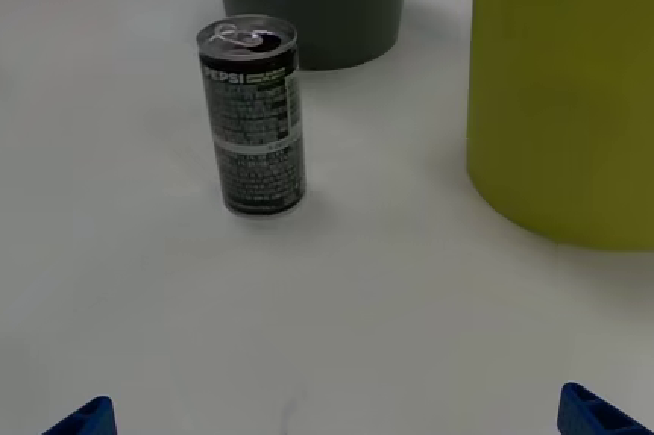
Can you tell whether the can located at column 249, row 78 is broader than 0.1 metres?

no

